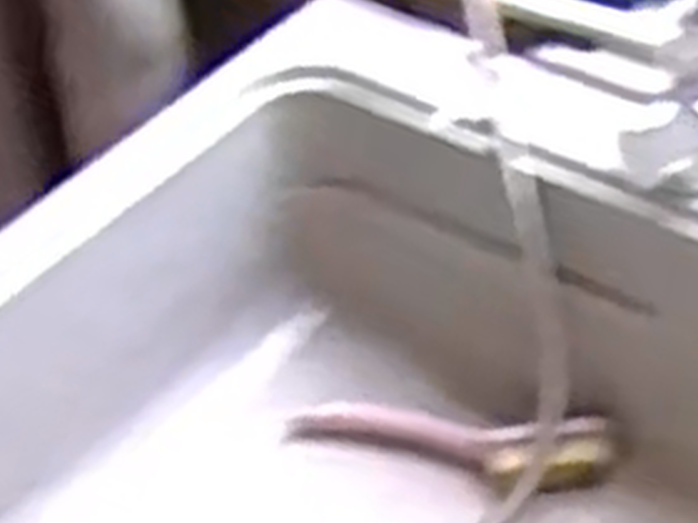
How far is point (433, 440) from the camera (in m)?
1.076
